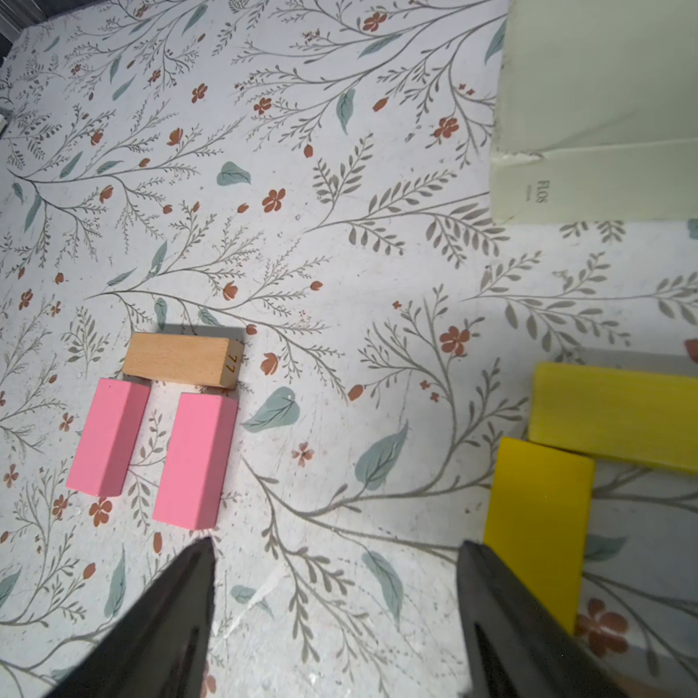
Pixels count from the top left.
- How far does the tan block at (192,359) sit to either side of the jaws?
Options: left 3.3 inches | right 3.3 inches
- left 3.3 inches
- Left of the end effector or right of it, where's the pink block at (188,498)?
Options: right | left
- left
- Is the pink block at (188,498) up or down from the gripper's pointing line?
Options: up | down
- down
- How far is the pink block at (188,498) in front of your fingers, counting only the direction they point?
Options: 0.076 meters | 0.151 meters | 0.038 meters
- 0.076 meters
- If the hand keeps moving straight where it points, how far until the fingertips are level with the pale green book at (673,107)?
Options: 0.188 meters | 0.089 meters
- 0.089 meters
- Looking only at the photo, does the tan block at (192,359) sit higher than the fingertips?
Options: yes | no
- yes
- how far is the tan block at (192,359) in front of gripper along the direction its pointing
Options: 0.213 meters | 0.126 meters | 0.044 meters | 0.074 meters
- 0.126 meters
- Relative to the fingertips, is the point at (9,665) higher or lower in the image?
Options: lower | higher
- lower
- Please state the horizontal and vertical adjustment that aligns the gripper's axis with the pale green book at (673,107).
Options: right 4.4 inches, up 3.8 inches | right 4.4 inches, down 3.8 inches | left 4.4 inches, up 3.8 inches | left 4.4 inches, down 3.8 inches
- right 4.4 inches, up 3.8 inches
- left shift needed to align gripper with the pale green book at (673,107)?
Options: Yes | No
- No
